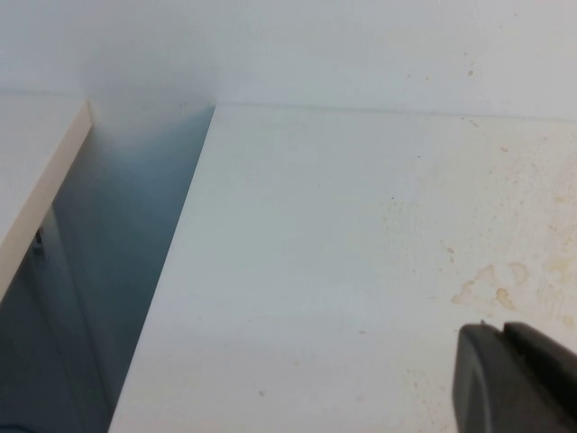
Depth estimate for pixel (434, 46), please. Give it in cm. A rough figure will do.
The depth is 56 centimetres.
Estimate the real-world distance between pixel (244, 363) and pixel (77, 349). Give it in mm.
~573 millimetres
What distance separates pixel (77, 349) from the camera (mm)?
About 821 millimetres from the camera.
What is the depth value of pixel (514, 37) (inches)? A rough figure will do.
I'd say 22 inches.
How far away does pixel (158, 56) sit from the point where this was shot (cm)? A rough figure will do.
Roughly 58 centimetres from the viewpoint.
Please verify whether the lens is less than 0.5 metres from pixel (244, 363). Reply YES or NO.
YES.
